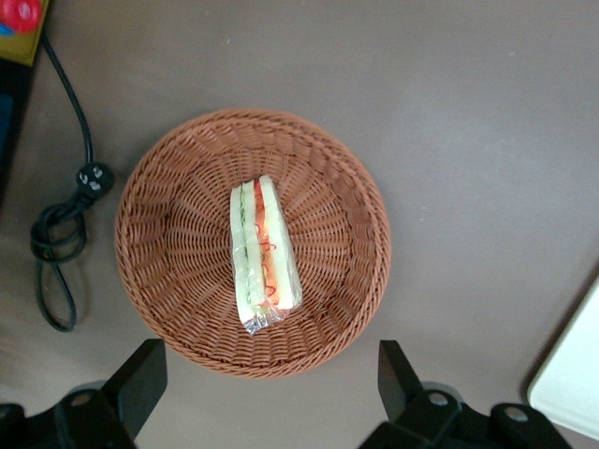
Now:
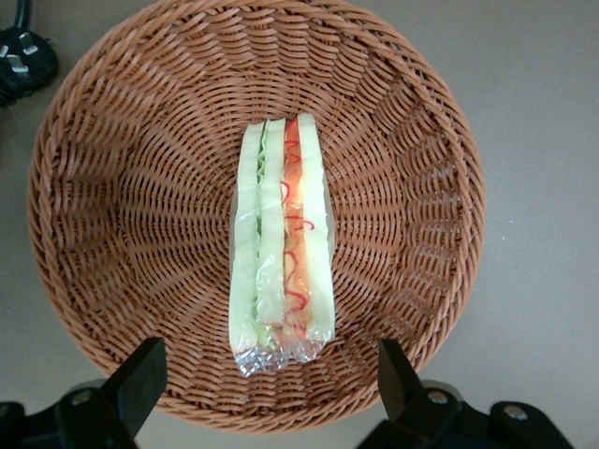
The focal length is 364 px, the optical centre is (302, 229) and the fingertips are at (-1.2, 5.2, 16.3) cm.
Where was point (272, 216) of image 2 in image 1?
[252, 245]
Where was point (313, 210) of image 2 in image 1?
[274, 237]
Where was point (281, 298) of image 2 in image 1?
[261, 290]
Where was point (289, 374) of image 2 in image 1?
[278, 339]
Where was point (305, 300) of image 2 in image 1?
[274, 289]
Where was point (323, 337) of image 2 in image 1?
[288, 306]
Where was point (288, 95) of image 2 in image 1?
[253, 163]
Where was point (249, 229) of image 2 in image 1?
[240, 255]
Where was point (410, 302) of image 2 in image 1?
[360, 276]
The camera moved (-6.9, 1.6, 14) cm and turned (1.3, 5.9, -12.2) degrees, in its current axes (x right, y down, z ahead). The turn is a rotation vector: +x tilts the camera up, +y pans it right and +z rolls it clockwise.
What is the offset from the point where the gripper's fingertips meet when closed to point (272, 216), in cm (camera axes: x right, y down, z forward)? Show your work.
In image 1: (252, 245)
Lens distortion: small
Without the rotation = (252, 245) rotated by (-1.3, -5.9, 12.2) degrees = (210, 238)
Parallax in x = 210 - 272 = -62 px
Pixels from centre = 210 - 302 = -92 px
Depth = (focal length * move right - pixels from centre * move ahead) / parallax = (364 * (-6.9) - (-92) * 14) / (-62) = (-2511.6 - (-1288)) / (-62) = -1223.6 / (-62) = 19.7 cm
Right of the camera = (x - centre x) * depth / focal length = (272 - 302) * 19.7 / 364 = -1.6 cm
Down from the camera = (y - centre y) * depth / focal length = (216 - 229) * 19.7 / 364 = -0.7 cm
From the fingertips = (right, down, depth) - fingertips = (-1.6, -0.7, 19.7) - (-1.2, 5.2, 16.3) = (-0.4, -5.9, 3.4) cm
If I closed now, would that point be between the fingertips? no
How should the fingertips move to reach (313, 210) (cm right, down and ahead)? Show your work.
In image 1: (274, 237)
Lens distortion: small
Without the rotation = (274, 237) rotated by (-1.3, -5.9, 12.2) degrees = (234, 235)
Parallax in x = 234 - 313 = -79 px
Pixels from centre = 234 - 302 = -68 px
Depth = (focal length * move right - pixels from centre * move ahead) / parallax = (364 * (-6.9) - (-68) * 14) / (-79) = (-2511.6 - (-952)) / (-79) = -1559.6 / (-79) = 19.7 cm
Right of the camera = (x - centre x) * depth / focal length = (313 - 302) * 19.7 / 364 = 0.6 cm
Down from the camera = (y - centre y) * depth / focal length = (210 - 229) * 19.7 / 364 = -1.0 cm
From the fingertips = (right, down, depth) - fingertips = (0.6, -1.0, 19.7) - (-1.2, 5.2, 16.3) = (1.8, -6.2, 3.4) cm
If I closed now, would that point be between the fingertips? no
